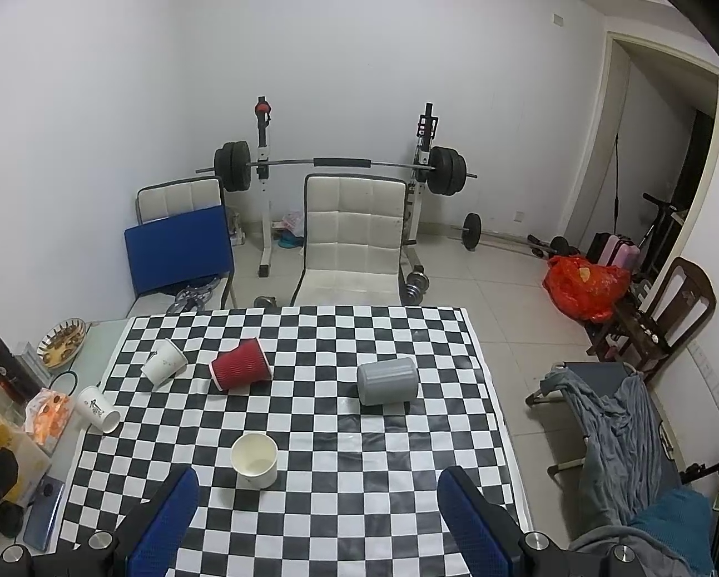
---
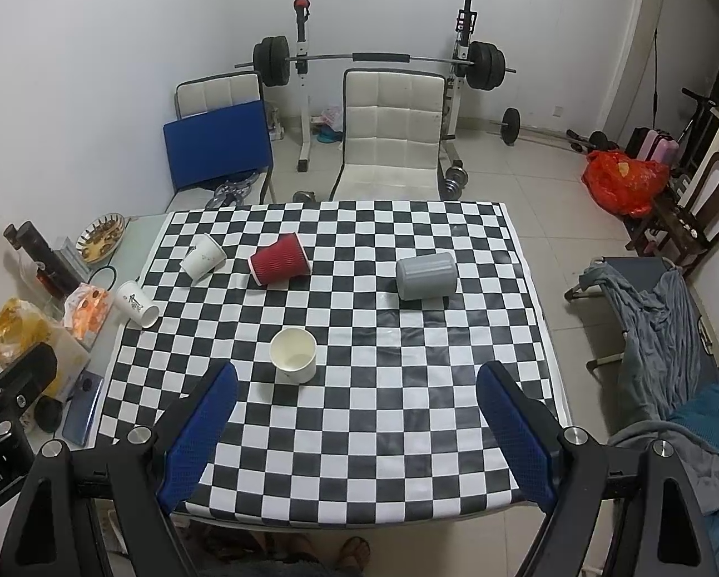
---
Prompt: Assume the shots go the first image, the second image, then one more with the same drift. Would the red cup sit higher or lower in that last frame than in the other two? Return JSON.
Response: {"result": "higher"}

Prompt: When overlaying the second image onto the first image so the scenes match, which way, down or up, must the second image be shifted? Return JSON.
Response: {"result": "down"}

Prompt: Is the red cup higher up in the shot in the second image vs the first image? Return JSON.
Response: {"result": "yes"}

